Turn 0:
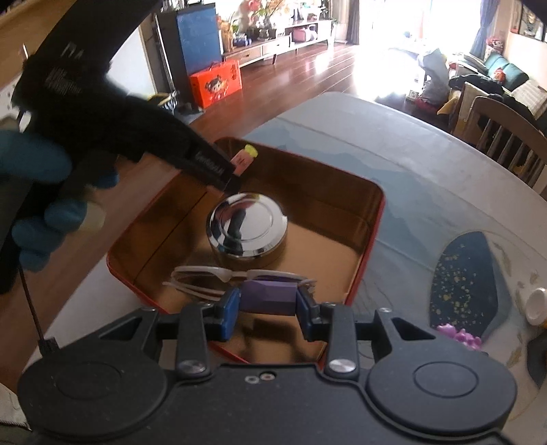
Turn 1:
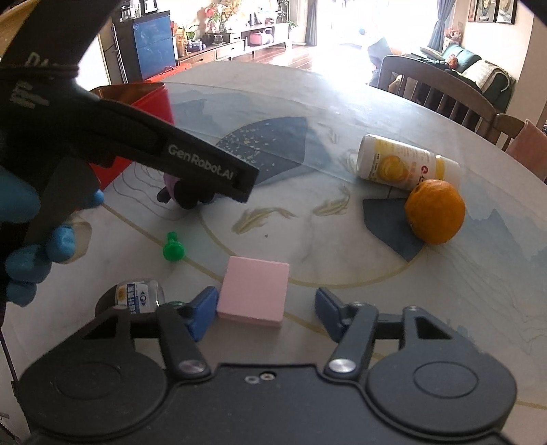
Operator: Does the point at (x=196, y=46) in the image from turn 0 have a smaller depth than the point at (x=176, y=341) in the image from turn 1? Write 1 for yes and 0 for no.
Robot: 0
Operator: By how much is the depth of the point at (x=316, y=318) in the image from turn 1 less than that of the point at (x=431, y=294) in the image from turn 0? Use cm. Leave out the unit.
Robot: 5.3
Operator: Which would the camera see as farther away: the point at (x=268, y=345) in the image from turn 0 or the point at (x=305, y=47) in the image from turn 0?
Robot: point at (x=305, y=47) in the image from turn 0
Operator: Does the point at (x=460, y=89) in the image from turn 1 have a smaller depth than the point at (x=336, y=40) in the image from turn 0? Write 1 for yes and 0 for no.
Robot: 1
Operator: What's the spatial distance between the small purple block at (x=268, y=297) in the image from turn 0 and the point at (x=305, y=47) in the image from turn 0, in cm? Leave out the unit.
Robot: 399.0
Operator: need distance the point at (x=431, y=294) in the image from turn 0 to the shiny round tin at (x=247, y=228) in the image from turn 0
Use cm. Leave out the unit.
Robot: 19.1
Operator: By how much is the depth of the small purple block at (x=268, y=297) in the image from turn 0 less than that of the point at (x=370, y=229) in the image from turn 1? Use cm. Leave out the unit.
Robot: 5.7
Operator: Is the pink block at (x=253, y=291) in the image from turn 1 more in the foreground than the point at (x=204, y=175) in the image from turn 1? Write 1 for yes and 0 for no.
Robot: 0
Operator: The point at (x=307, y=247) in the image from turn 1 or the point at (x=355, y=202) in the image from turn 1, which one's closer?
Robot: point at (x=307, y=247) in the image from turn 1
